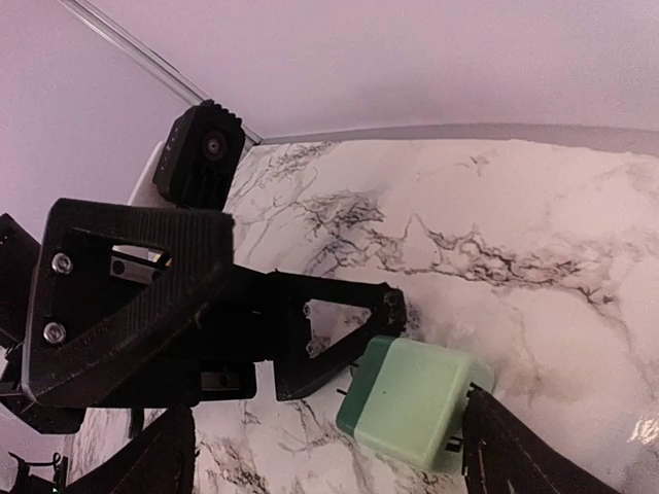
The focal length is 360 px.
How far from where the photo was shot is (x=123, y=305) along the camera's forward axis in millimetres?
101

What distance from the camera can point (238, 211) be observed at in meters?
0.437

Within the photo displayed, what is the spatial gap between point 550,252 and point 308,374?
0.382ft

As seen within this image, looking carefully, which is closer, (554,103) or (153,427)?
(153,427)

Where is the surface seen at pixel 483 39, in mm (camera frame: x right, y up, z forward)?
(86, 109, 154)

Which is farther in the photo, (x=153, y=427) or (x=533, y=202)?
(x=533, y=202)

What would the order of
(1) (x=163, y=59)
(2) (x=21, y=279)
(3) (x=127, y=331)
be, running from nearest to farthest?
(3) (x=127, y=331)
(2) (x=21, y=279)
(1) (x=163, y=59)

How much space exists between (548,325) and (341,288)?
0.087 meters

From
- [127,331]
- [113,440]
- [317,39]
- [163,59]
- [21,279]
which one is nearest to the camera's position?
[127,331]

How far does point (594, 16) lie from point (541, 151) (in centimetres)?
7.2

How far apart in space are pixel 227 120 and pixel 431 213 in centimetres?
11.8

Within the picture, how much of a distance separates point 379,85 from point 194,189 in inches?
6.97

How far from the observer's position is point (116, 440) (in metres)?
0.343

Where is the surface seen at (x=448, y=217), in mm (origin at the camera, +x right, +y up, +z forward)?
(65, 14, 174)

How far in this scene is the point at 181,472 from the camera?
80mm

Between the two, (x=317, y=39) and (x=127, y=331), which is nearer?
(x=127, y=331)

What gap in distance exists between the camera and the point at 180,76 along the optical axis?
0.564m

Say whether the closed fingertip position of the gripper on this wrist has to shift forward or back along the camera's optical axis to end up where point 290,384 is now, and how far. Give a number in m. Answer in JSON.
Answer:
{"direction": "forward", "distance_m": 0.066}

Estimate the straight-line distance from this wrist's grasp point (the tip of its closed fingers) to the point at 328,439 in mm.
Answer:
67

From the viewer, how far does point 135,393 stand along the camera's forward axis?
0.347 feet

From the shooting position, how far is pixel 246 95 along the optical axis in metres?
0.475

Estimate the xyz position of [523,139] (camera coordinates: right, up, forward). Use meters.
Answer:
(0.112, 0.058, 0.170)

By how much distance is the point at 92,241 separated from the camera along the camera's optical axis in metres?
0.096

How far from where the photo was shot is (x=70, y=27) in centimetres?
46.4

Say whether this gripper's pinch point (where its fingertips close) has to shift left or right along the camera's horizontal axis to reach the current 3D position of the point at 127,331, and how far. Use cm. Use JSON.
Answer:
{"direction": "left", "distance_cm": 4.6}

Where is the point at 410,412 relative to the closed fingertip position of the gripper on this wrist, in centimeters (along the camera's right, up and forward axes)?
(2.7, -0.1, 0.7)

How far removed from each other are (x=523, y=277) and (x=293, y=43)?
0.263m
